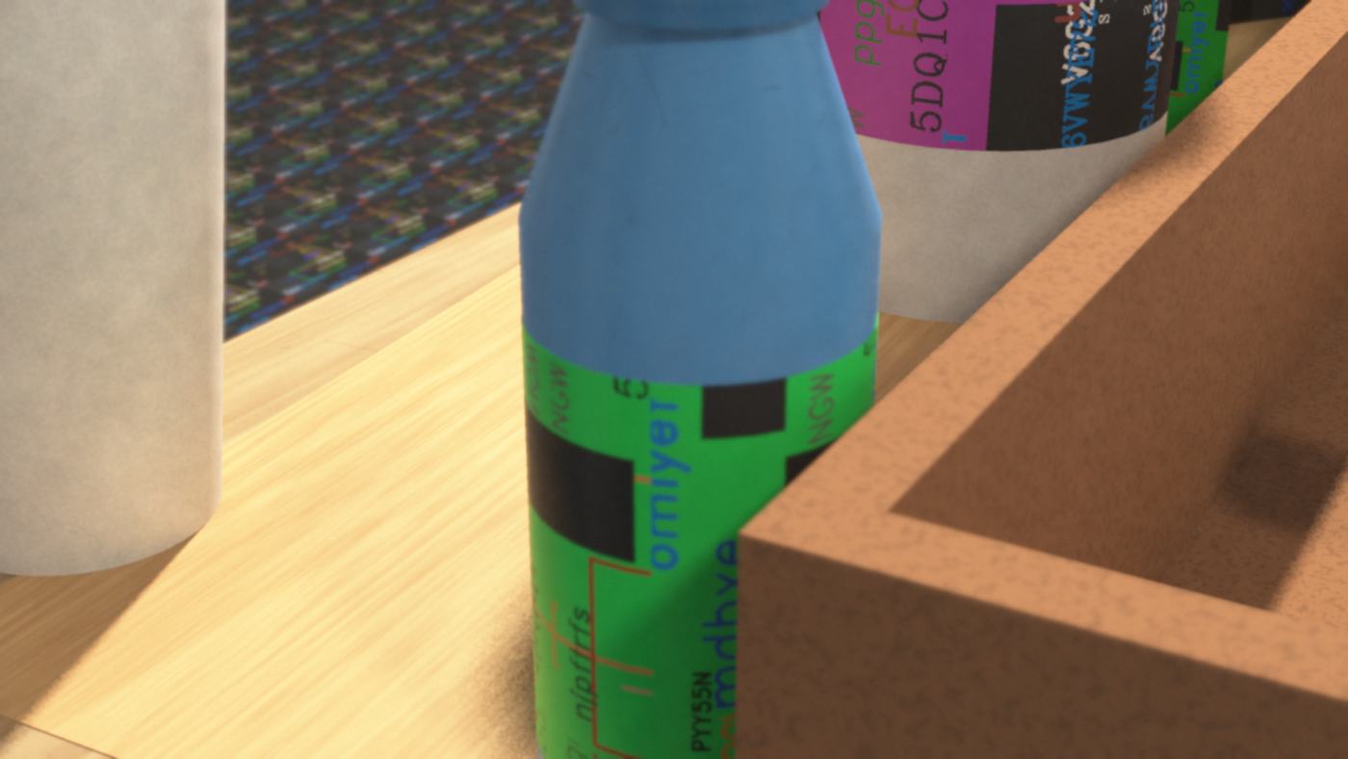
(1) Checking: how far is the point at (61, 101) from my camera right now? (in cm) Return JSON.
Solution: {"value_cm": 29}
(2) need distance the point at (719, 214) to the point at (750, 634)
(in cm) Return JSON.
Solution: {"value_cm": 5}
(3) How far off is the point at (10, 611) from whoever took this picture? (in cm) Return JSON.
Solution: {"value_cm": 33}
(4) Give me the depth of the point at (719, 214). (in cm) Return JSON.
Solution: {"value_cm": 22}
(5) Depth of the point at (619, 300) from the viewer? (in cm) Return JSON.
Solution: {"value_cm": 22}
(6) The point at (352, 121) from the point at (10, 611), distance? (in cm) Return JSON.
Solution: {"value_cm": 271}
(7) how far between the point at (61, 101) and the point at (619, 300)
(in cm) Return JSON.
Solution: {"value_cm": 12}
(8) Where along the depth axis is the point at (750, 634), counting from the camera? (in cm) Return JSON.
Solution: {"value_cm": 20}
